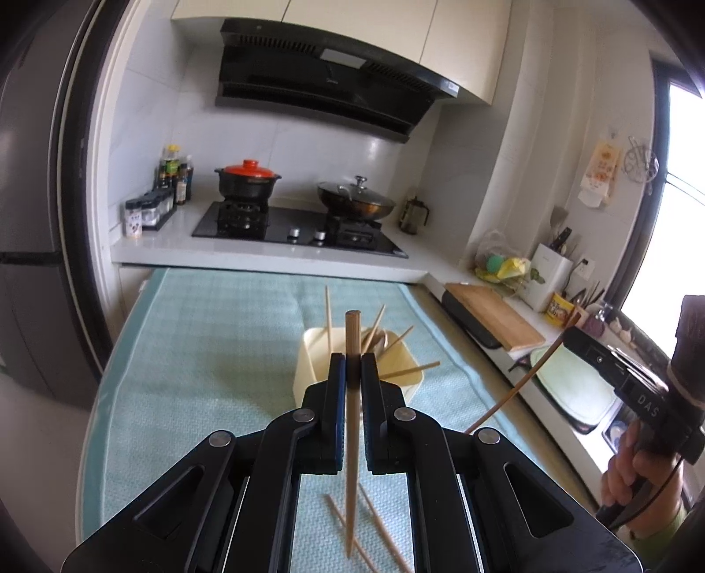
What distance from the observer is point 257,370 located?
18.01 inches

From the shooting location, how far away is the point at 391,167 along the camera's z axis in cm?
127.8

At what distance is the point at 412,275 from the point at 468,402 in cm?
50.2

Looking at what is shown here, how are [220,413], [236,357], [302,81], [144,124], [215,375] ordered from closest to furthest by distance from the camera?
[220,413], [215,375], [236,357], [144,124], [302,81]

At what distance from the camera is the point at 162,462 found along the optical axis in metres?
0.249

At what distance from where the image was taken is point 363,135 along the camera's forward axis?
1.151 metres

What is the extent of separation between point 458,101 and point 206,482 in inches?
56.41

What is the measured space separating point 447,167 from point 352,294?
84.2 cm

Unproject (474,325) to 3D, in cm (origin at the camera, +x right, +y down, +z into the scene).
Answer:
(34.7, 9.5, 70.4)

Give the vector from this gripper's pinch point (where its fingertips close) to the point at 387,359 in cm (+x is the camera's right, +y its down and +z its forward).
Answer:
(5.9, 7.3, 29.2)

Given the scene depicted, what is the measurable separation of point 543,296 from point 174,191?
1.544 meters

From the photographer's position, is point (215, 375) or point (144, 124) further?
point (144, 124)

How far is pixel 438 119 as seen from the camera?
3.877 ft

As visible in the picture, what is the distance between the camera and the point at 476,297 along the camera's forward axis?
0.791m

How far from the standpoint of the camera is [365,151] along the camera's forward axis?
1197 mm

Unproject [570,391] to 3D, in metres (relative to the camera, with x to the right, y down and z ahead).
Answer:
(0.545, 0.247, 0.476)

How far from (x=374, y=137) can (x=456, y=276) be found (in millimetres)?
776

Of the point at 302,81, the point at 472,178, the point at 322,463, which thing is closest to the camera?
the point at 322,463

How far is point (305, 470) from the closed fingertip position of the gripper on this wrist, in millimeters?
68

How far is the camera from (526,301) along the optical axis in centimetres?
94.4

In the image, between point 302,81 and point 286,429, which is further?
point 302,81

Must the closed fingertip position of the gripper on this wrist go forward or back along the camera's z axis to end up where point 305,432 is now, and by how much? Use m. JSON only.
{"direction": "back", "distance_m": 0.058}

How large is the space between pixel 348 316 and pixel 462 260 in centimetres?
106.0

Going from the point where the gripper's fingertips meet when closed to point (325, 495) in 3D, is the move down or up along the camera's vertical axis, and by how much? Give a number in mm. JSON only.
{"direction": "down", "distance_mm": 240}

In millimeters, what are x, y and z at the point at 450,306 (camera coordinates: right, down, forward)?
(307, 45, 800)

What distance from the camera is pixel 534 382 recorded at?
50.2 centimetres

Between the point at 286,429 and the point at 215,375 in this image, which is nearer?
the point at 286,429
